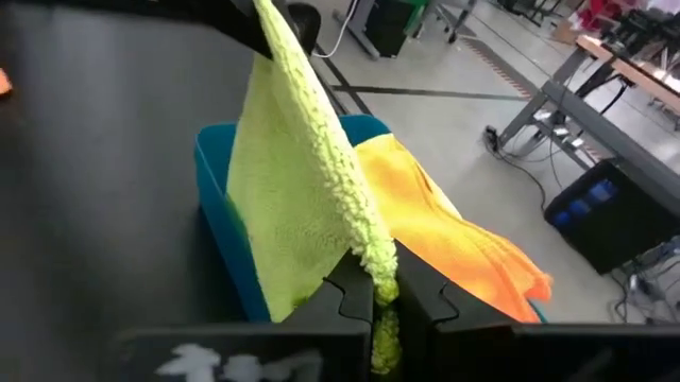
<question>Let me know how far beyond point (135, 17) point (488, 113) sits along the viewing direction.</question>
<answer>About 210.0cm further away.</answer>
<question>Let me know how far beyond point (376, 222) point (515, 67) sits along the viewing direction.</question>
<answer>About 300.7cm further away.</answer>
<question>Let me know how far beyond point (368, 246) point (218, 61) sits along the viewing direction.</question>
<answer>About 29.9cm further away.</answer>
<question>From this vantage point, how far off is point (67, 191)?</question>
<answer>Roughly 23.2cm.</answer>
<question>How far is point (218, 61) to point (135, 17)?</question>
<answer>Around 9.7cm, point to point.</answer>
